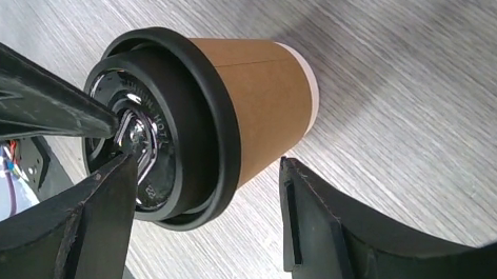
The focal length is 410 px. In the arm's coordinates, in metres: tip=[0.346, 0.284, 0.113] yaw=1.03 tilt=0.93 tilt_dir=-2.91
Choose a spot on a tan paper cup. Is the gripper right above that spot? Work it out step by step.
Tan paper cup: at (269, 79)
Spot straight below the gripper: (209, 163)
Gap right in the picture ≈ -0.007 m (measured in the arm's xy plane; from this camera angle, the point appears right of the landing spot)
Gap up in the picture ≈ 0.025 m
Picture right, in the arm's axes = (cos(yaw), sin(yaw)) = (cos(1.03), sin(1.03)) = (0.515, 0.857)
Picture up, in the arm's axes = (-sin(yaw), cos(yaw)) = (-0.857, 0.515)
Move = gap right × picture right + gap up × picture up = -0.007 × (0.515, 0.857) + 0.025 × (-0.857, 0.515) = (-0.025, 0.007) m
Goal = tip + move = (0.346, 0.284) + (-0.025, 0.007) = (0.321, 0.291) m
Distance to move = √((-0.025)² + 0.007²) = 0.026 m
Lined up (within 0.02 m)? 0.026 ≥ 0.02, so no
